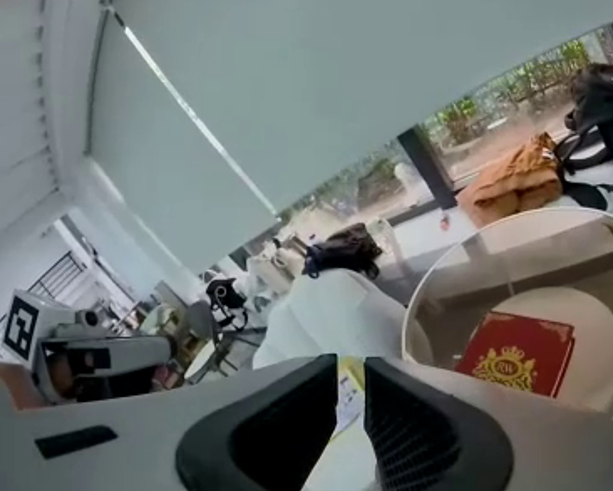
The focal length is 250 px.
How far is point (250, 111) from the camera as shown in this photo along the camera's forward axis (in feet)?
3.571

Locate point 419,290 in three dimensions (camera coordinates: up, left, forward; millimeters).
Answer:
(-133, -318, 666)

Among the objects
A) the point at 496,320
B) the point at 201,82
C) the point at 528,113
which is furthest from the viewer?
the point at 201,82

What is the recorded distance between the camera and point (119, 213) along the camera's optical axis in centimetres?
240.6

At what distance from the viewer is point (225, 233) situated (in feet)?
5.945

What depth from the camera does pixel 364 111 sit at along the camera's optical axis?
0.851 metres

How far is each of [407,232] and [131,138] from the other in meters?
2.045

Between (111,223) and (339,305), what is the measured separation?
2818 millimetres

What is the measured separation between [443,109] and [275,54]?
687 mm

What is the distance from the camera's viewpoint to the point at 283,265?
57.62 inches

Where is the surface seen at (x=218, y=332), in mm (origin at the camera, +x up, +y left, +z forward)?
(-606, 620, 1718)

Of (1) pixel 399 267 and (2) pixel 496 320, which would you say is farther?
(1) pixel 399 267

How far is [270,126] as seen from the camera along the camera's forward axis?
43.10 inches

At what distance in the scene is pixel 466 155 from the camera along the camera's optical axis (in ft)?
3.073

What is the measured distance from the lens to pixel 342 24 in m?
0.682

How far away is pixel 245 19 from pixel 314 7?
12.47 inches

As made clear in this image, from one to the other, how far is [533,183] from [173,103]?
5.728 feet

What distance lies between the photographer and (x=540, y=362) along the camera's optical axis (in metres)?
0.262

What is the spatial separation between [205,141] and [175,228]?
1.068 meters

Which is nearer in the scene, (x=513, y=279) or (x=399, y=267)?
(x=513, y=279)

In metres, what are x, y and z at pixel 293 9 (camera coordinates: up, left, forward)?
(0.860, 0.078, 0.714)

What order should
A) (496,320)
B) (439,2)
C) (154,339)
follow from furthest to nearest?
1. (439,2)
2. (496,320)
3. (154,339)

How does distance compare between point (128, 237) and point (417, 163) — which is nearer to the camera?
point (417, 163)
